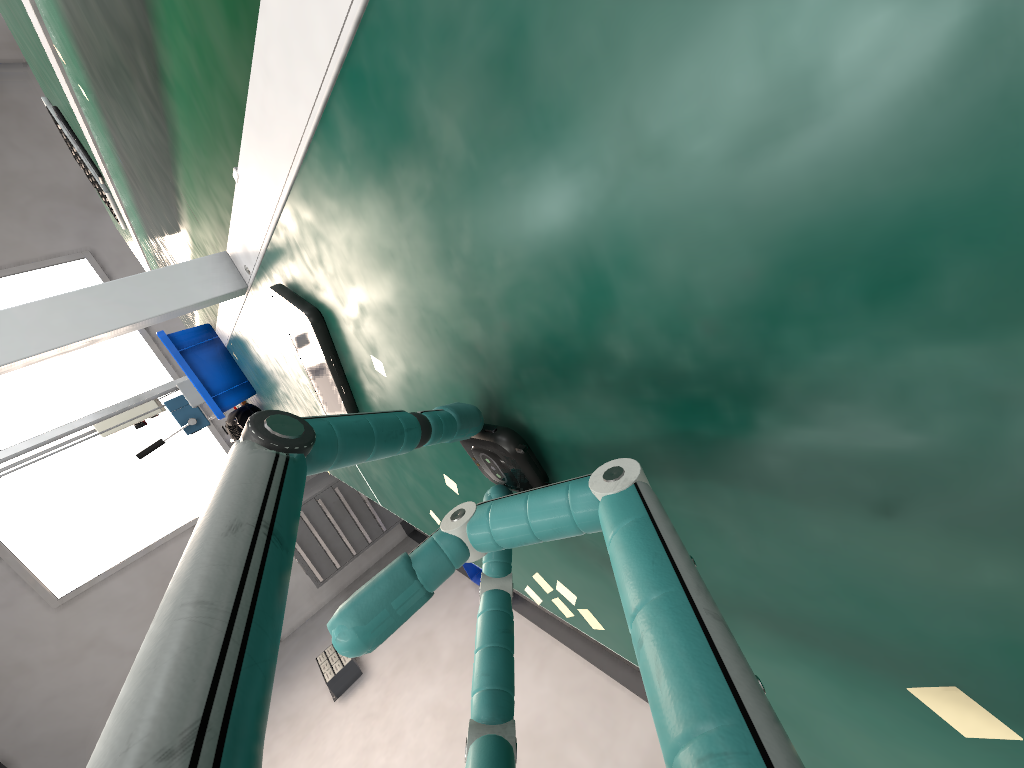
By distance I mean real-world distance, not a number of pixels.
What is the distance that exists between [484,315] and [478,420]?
0.04m

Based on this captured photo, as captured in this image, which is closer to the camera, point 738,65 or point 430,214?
point 738,65

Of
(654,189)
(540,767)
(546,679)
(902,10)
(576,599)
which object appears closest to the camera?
(902,10)

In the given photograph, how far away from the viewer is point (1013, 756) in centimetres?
9.0

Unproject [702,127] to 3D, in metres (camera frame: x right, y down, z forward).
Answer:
(0.036, -0.048, 0.073)

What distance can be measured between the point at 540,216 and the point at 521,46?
37 mm

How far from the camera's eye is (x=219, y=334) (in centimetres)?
86.9

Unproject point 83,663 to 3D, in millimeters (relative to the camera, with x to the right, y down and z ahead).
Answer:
(-2914, 1901, 2625)

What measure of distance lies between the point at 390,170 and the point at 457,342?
0.07 meters

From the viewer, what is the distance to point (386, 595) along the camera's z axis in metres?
0.10

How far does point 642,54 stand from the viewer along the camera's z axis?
0.241 ft

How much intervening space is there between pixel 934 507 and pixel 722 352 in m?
0.05

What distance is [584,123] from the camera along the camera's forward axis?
87 mm

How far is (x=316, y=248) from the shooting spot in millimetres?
233

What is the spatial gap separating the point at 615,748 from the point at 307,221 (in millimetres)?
2387

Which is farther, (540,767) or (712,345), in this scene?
(540,767)

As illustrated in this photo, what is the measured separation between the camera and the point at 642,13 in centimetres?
7.0

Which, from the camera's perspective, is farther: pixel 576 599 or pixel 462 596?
pixel 462 596

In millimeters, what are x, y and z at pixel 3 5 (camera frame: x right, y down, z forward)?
(-919, -684, 698)

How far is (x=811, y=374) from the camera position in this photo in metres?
0.08

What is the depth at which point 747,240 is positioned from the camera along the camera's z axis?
0.251 ft

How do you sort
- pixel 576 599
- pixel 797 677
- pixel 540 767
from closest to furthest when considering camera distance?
pixel 797 677
pixel 576 599
pixel 540 767
